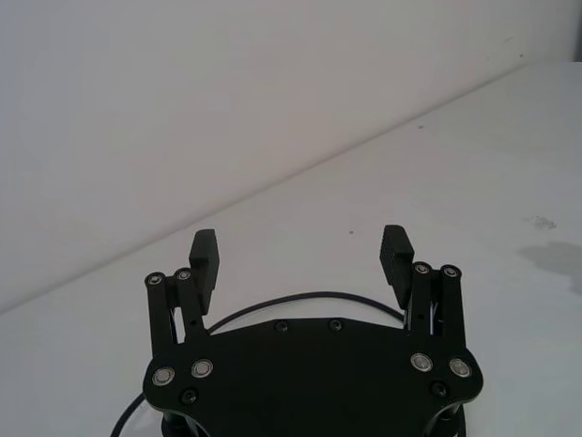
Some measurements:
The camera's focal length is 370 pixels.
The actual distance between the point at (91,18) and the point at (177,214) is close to 23.5 centimetres.
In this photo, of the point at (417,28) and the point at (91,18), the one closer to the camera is the point at (91,18).
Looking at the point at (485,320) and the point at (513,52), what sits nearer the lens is the point at (485,320).
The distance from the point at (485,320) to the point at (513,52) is 58.7 centimetres.
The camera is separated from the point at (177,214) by 48.7 centimetres.
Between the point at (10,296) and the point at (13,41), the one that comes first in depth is the point at (13,41).
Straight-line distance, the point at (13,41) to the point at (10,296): 28.2 centimetres.
